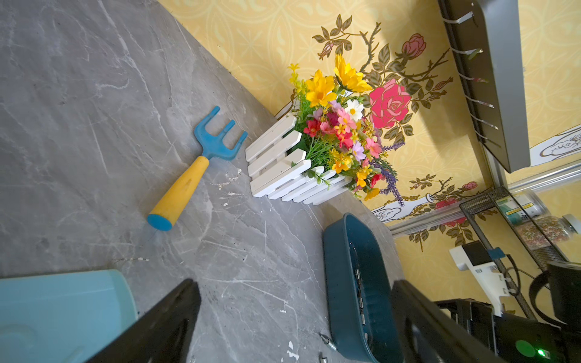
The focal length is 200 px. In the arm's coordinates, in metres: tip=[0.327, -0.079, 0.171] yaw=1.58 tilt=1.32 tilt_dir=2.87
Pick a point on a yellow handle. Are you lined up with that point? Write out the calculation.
Yellow handle: pixel (162, 218)
Spot straight below the gripper: (154, 328)
Error right in the picture ≈ -0.035 m (measured in the arm's xy plane; from this camera angle, the point appears right of the landing spot)
Error up in the picture ≈ 0.080 m
Picture right, in the arm's axes = (cos(yaw), sin(yaw)) = (cos(1.58), sin(1.58)) = (-0.009, 1.000)
Picture up, in the arm's axes = (-sin(yaw), cos(yaw)) = (-1.000, -0.009)
Move = error right · picture right + error up · picture up = -0.035 · (-0.009, 1.000) + 0.080 · (-1.000, -0.009) = (-0.080, -0.036) m
Goal = tip + move = (0.327, -0.079) + (-0.080, -0.036) = (0.247, -0.115) m
Length of the move = √((-0.080)² + (-0.036)²) = 0.088 m
Lined up (within 0.02 m)? 0.088 ≥ 0.02, so no
